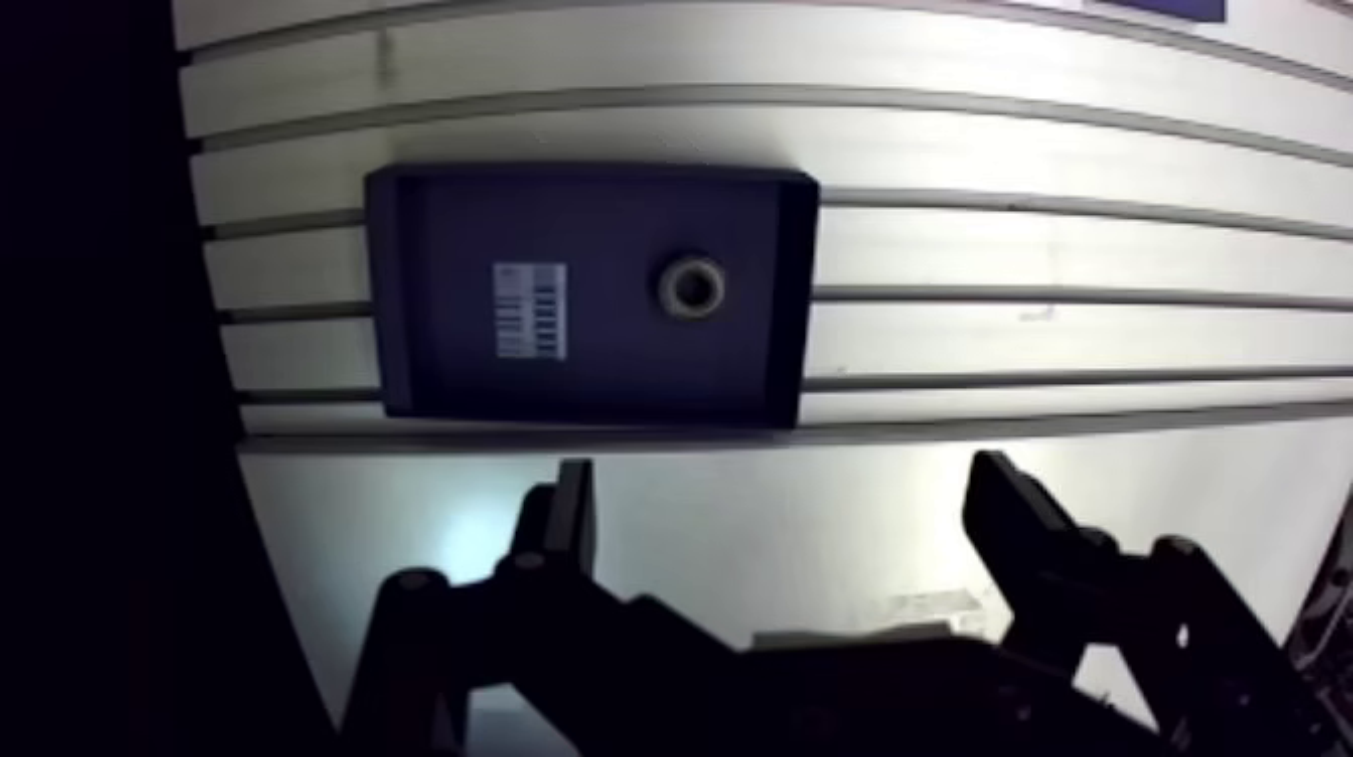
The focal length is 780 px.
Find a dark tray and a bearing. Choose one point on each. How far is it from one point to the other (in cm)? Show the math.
Dark tray: at (454, 242), depth ≈ 36.9 cm
Bearing: at (691, 284), depth ≈ 37.6 cm
Difference in the image plane ≈ 11.9 cm
Depth difference = 37.6 − 36.9 = 0.7 cm
Total distance = √(difference in the image plane² + depth difference²) = √(11.9² + 0.7²) = 11.9 cm
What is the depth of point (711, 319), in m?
0.383
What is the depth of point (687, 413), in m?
0.401
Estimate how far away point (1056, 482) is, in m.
0.416
